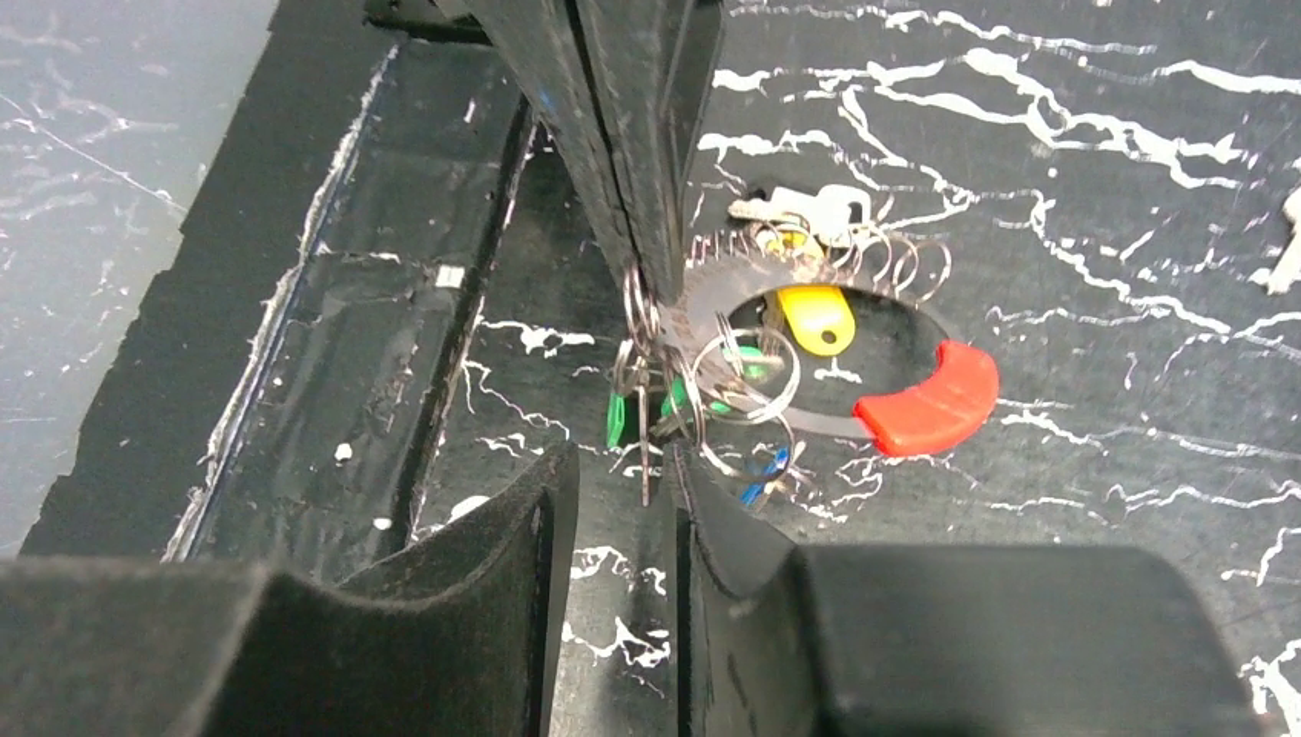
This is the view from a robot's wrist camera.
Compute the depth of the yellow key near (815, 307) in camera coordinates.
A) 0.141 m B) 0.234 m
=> B)
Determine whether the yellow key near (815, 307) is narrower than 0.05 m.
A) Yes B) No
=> A)
